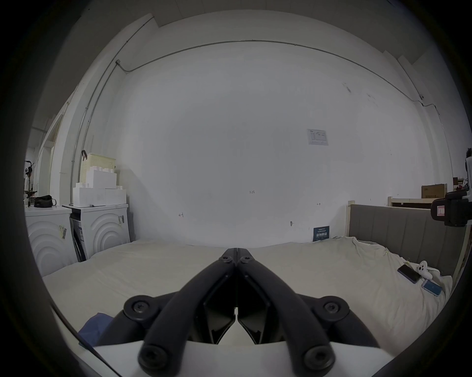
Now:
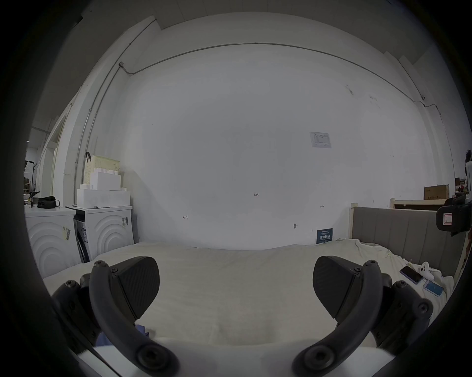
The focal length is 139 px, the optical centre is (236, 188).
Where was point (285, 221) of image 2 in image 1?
[282, 219]
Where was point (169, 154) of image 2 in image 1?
[165, 151]
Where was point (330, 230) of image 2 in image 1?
[327, 227]
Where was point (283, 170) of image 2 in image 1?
[279, 167]
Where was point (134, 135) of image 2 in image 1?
[130, 133]
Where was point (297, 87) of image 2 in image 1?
[294, 85]
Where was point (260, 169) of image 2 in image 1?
[256, 166]
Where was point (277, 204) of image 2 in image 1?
[273, 201]
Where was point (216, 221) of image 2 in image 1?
[211, 218]
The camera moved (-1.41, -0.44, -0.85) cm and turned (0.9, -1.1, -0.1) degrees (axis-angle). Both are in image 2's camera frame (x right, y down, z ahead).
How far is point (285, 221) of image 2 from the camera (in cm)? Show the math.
Match in image 1: (282, 219)
Lens distortion: small
Without the rotation = (282, 219) rotated by (-0.9, 1.1, 0.1) degrees = (285, 222)
Parallax in y = 222 - 221 = 1 px, too small to triangulate
Depth ≈ 112.3 cm
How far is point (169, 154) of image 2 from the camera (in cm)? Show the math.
Match in image 1: (165, 151)
Lens distortion: too large to triangulate
Depth ≈ 126.6 cm
